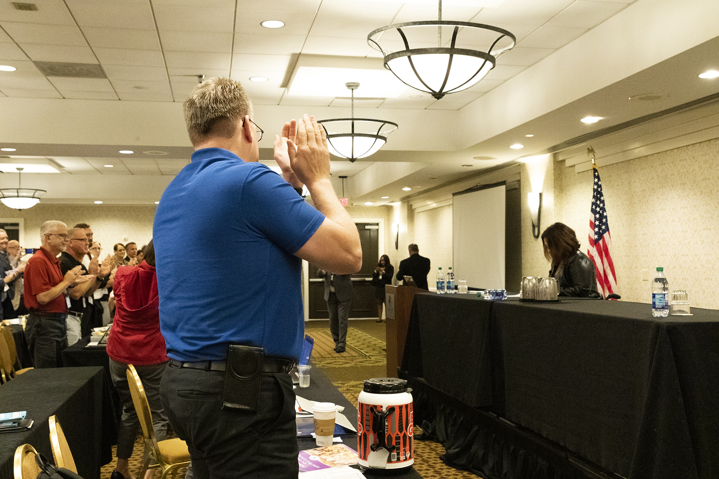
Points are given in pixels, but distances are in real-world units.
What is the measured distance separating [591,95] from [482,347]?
2525 millimetres

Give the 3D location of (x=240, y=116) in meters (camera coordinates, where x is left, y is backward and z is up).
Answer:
(0.24, -1.23, 0.25)

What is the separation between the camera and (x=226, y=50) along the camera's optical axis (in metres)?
5.39

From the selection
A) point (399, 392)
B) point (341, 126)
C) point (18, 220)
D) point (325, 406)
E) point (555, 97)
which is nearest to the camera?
point (399, 392)

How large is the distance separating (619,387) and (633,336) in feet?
0.74

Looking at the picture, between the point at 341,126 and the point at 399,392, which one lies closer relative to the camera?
the point at 399,392

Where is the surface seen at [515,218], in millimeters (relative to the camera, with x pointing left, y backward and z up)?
(-2151, -8422, 293)

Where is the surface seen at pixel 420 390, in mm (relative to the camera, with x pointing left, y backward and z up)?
(-488, -4887, -1212)

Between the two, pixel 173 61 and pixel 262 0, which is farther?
pixel 173 61

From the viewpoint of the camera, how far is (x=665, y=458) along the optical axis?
220cm

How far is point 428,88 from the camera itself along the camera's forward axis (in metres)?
4.17

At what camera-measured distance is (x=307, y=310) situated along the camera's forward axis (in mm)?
14453

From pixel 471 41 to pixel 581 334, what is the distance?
321 centimetres

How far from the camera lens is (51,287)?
178 inches

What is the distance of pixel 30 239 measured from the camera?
44.6 feet

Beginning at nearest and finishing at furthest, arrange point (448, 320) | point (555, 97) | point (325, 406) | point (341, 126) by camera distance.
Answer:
point (325, 406) < point (448, 320) < point (555, 97) < point (341, 126)

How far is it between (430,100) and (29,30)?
4071 mm

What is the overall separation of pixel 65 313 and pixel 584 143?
18.1ft

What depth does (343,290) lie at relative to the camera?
854 centimetres

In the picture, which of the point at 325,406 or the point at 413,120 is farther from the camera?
the point at 413,120

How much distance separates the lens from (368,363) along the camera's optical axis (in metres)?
7.74

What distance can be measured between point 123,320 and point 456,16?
3358mm

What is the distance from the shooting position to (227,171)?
111 centimetres
